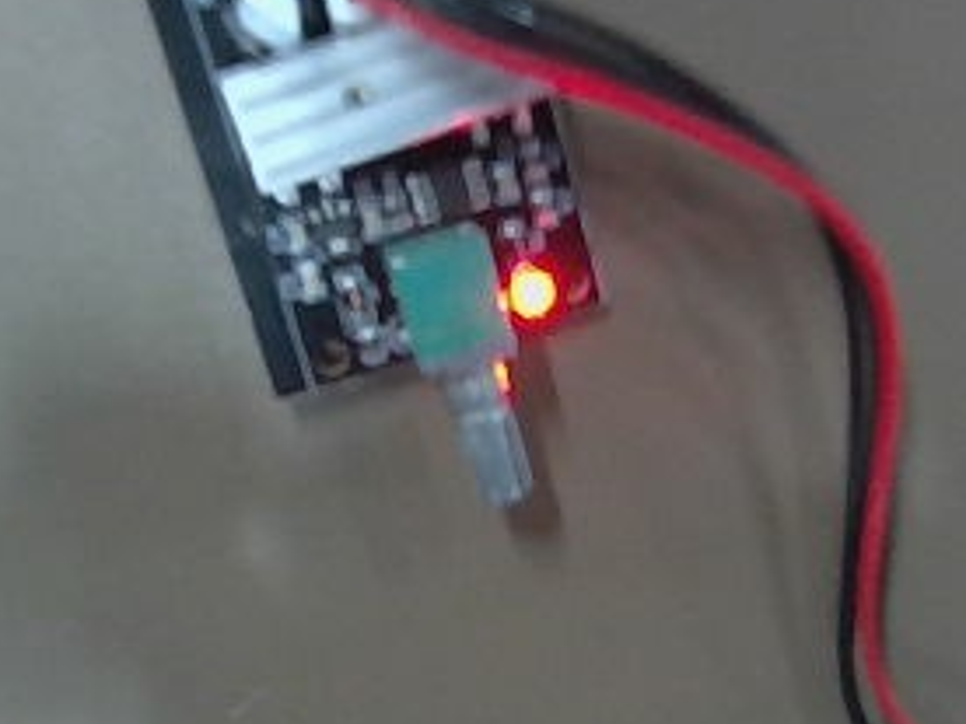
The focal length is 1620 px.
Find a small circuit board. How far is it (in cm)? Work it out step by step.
Pixel: (355, 145)
Edge pixels: (205, 166), (519, 80)
Apparent size = √((519 - 205)² + (166 - 80)²) = 326 px
Real size ≈ 3.2 cm
Distance from the camera = focal length · real size / apparent size = 1620 · 3.2 / 326 = 15.9 cm
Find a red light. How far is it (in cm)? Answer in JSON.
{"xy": [533, 295], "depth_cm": 16.6}
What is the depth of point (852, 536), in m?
0.18
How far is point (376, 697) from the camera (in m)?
0.18
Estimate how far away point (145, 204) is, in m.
0.17
